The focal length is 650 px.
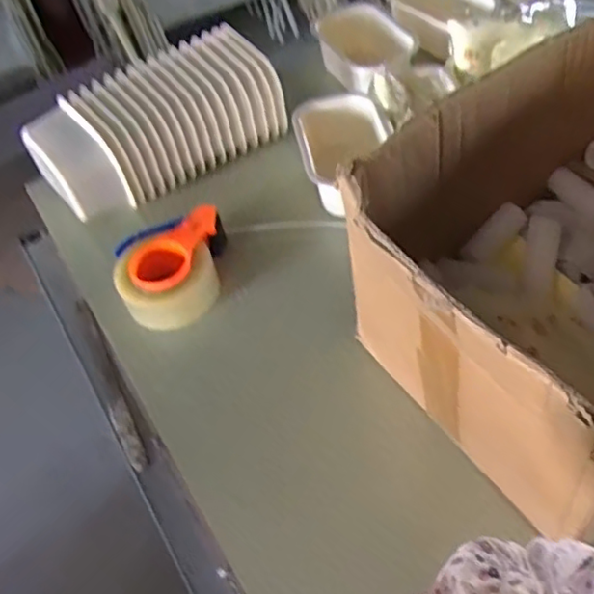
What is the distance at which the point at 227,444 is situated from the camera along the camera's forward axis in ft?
2.558

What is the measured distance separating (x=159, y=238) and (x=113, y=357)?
0.527ft

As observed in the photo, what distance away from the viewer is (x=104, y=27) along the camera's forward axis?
173.8cm

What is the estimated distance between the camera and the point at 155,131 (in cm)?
85.1

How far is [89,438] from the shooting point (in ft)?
4.942

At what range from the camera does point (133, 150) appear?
2.722 feet

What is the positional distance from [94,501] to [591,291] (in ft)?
4.294

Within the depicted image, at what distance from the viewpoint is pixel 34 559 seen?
164.5 cm

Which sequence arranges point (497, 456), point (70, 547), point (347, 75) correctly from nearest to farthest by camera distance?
point (497, 456)
point (347, 75)
point (70, 547)

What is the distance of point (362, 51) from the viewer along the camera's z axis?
0.997 meters

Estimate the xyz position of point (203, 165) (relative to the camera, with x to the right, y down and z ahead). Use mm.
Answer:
(-132, -187, 935)

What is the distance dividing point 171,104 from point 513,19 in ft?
1.593

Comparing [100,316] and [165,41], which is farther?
[165,41]

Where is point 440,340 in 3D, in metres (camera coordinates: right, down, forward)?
(0.123, 0.038, 0.563)

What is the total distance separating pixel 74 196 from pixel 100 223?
0.225 feet

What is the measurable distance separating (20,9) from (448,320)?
1.430 meters

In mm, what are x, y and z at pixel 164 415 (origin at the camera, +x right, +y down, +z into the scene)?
(-156, 139, 773)

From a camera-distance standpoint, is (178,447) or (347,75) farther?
(347,75)

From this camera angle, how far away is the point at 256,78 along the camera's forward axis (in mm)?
921

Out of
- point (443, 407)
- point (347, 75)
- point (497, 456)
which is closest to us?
point (497, 456)

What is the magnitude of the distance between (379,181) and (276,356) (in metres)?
0.286

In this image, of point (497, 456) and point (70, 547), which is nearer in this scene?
point (497, 456)

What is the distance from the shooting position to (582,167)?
0.790m
